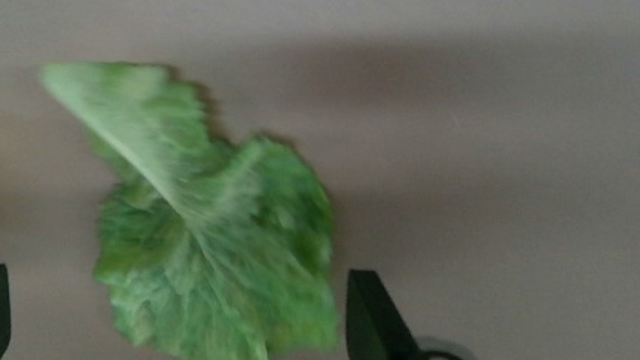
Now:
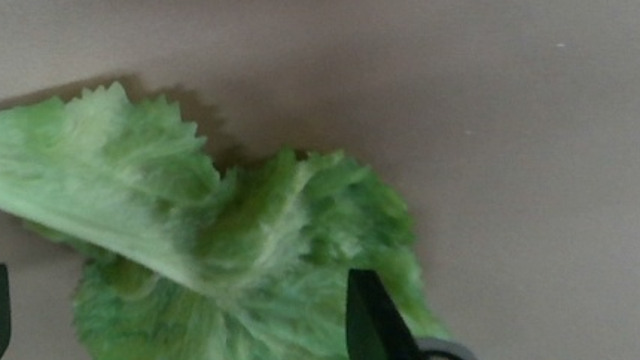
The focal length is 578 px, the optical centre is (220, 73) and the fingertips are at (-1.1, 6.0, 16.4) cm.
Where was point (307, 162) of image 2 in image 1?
[262, 143]
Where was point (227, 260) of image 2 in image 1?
[199, 193]
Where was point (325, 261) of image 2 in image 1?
[266, 224]
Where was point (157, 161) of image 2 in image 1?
[172, 119]
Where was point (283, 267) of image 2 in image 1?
[236, 217]
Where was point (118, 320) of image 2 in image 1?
[125, 228]
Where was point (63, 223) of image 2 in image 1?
[108, 137]
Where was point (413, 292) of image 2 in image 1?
[321, 264]
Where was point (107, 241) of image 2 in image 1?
[131, 157]
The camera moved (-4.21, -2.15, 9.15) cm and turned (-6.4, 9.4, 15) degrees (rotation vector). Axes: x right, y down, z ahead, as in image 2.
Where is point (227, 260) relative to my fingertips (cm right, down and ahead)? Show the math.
Same point in image 1: (199, 193)
Lens distortion: small
Corrected for the turn = (199, 193) rotated by (6.4, -9.4, -15) degrees = (128, 143)
Disparity in y = 143 - 260 = -117 px
Pixels from centre = 143 - 73 = 70 px
Depth = (focal length × move down - pixels from centre × move ahead) / disparity = (578 × (-2.15) - 70 × 9.15) / (-117) = (-1242.7 - 640.5) / (-117) = -1883.2 / (-117) = 16.1 cm
Right of the camera = (x - centre x) × depth / focal length = (227 - 220) × 16.1 / 578 = 0.2 cm
Down from the camera = (y - centre y) × depth / focal length = (260 - 73) × 16.1 / 578 = 5.2 cm
Offset = (right, down, depth) - fingertips = (0.2, 5.2, 16.1) - (-1.1, 6.0, 16.4) = (1.3, -0.8, -0.3) cm
Between the fingers? yes
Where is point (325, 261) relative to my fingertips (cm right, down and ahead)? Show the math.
Same point in image 1: (266, 224)
Lens distortion: small
Corrected for the turn = (266, 224) rotated by (6.4, -9.4, -15) degrees = (200, 152)
Disparity in x = 200 - 325 = -125 px
Pixels from centre = 200 - 220 = -20 px
Depth = (focal length × move right - pixels from centre × move ahead) / disparity = (578 × (-4.21) - (-20) × 9.15) / (-125) = (-2433.38 - (-183)) / (-125) = -2250.38 / (-125) = 18.0 cm
Right of the camera = (x - centre x) × depth / focal length = (325 - 220) × 18.0 / 578 = 3.3 cm
Down from the camera = (y - centre y) × depth / focal length = (261 - 73) × 18.0 / 578 = 5.9 cm
Offset = (right, down, depth) - fingertips = (3.3, 5.9, 18.0) - (-1.1, 6.0, 16.4) = (4.4, -0.1, 1.6) cm
Between the fingers? no
